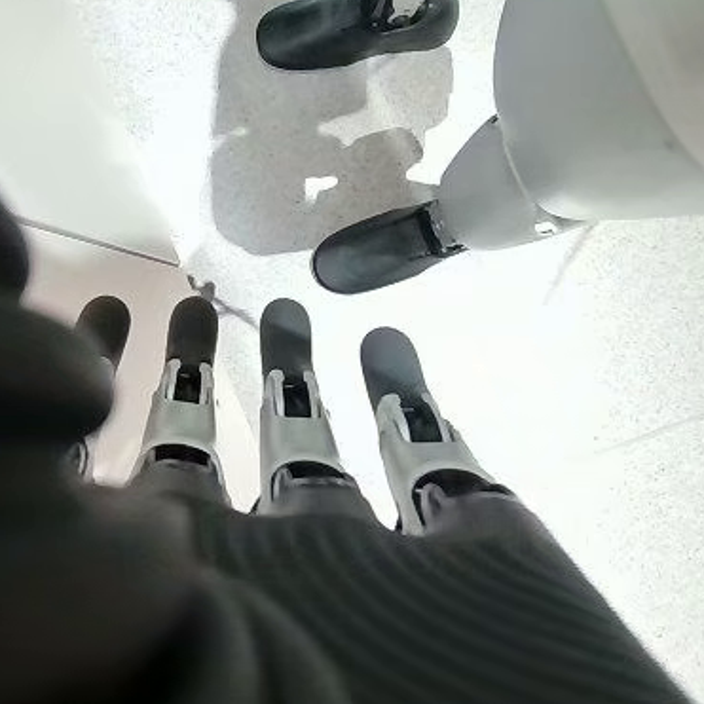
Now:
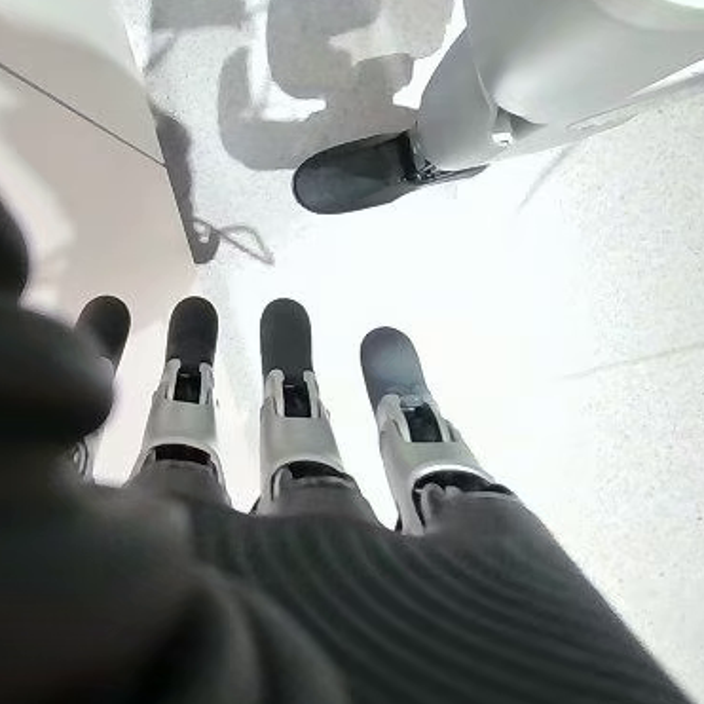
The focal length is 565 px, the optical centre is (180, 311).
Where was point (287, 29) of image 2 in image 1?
[286, 116]
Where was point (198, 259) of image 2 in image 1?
hidden
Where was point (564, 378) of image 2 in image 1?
[631, 444]
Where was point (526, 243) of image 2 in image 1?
[565, 304]
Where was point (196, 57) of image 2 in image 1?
[194, 152]
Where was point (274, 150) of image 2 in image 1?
[288, 234]
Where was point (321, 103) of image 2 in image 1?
[330, 183]
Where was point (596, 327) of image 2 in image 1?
[655, 385]
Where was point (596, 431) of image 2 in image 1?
[676, 499]
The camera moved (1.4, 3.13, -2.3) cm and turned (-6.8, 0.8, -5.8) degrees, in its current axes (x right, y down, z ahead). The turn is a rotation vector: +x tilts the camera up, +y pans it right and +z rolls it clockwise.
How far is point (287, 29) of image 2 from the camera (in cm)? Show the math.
In image 1: (286, 116)
Lens distortion: small
Without the rotation = (286, 116) rotated by (6.8, -0.8, 5.8) degrees = (306, 50)
Parallax in y = 50 − 29 = 21 px
Pixels from centre = 50 − 311 = -261 px
Depth = (focal length × move down − pixels from centre × move ahead) ÷ parallax = (565 × 3.13 − (-261) × (-2.3)) ÷ 21 = (1768.45 − 600.3) ÷ 21 = 1168.15 ÷ 21 = 55.6 cm
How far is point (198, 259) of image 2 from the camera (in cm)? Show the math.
In image 1: hidden, so can't triangulate
Depth ≈ 57.9 cm
